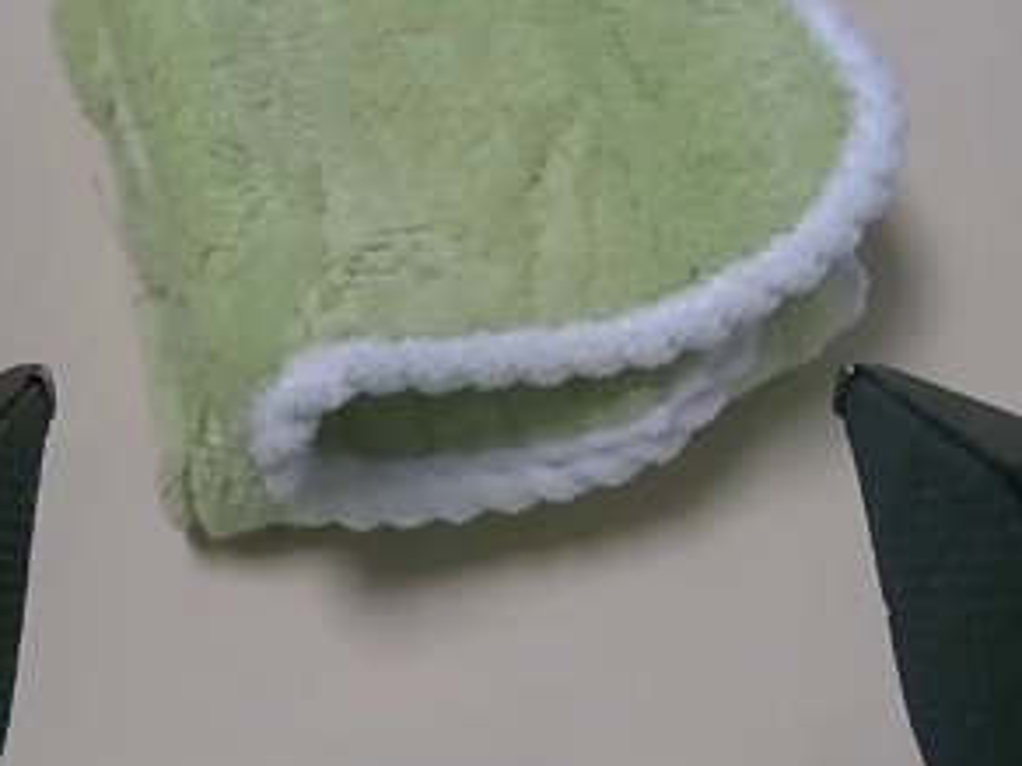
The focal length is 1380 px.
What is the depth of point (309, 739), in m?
0.22
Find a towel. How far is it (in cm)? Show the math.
Position in the image: (502, 152)
Endpoints: (115, 211), (858, 37)
Apparent size = sqrt((858 - 115)**2 + (211 - 37)**2) = 763 px
Actual size ~ 13.3 cm
Depth = focal length * actual size / apparent size = 1380 * 13.3 / 763 = 24.1 cm
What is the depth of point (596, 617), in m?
0.22
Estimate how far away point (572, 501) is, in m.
0.23
